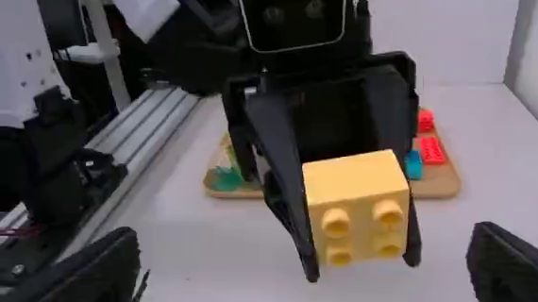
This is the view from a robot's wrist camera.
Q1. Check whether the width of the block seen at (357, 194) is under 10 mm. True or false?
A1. false

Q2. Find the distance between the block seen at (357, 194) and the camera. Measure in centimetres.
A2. 11.5

